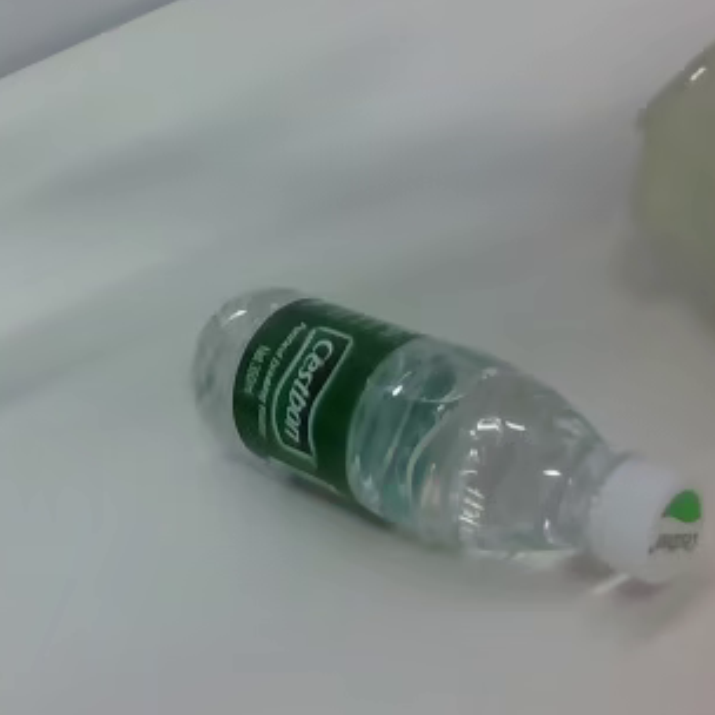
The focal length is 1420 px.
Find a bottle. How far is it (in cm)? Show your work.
Pixel: (410, 426)
Edge pixels: (408, 535), (484, 355)
Size in pixels = √((484 - 408)² + (535 - 355)²) = 195 px
Physical size ≈ 6.1 cm
Depth = focal length · physical size / size in pixels = 1420 · 6.1 / 195 = 44.4 cm
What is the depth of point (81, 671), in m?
0.461
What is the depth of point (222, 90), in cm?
81.1
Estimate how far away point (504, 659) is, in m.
0.415
